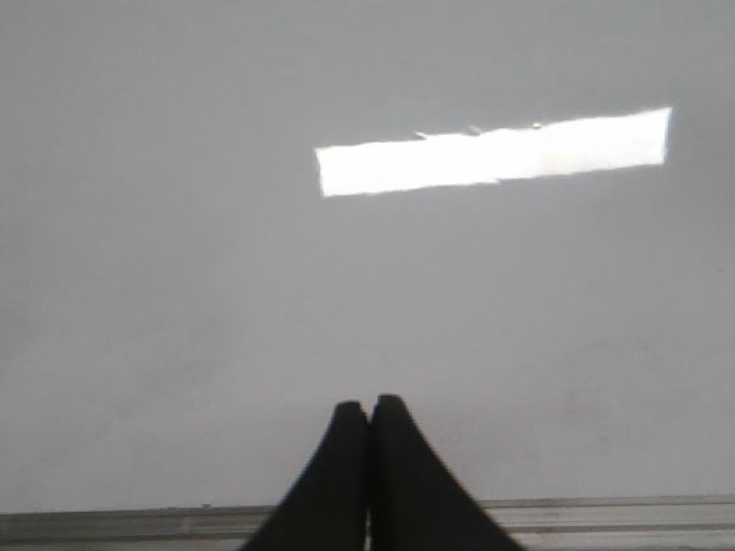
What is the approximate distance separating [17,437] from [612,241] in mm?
254

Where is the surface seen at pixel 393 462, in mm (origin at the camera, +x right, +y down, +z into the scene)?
(4, 26, 89)

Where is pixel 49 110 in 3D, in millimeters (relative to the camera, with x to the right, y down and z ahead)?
(-153, -79, 311)

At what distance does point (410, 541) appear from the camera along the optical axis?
71 mm

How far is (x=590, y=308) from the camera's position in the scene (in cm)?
25.1

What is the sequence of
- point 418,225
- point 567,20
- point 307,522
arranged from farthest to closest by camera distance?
point 567,20 > point 418,225 > point 307,522

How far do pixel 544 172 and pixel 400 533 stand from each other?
222mm

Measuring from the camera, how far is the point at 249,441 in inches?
9.95

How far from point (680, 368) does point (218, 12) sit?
0.856ft

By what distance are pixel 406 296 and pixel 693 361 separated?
0.11 metres

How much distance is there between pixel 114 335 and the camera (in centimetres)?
27.3

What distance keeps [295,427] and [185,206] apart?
0.363 ft

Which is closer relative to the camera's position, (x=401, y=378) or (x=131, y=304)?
(x=401, y=378)

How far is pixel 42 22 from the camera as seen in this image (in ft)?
1.07

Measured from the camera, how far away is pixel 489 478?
0.24m

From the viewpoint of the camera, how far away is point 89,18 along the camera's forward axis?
32.3cm

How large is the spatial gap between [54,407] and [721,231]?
0.912 feet

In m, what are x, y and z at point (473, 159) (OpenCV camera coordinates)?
(0.046, -0.050, 0.276)

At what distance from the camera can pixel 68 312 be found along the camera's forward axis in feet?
0.92

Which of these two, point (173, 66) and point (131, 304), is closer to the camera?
point (131, 304)

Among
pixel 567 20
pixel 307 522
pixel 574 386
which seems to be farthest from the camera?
pixel 567 20

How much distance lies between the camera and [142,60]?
0.31 metres
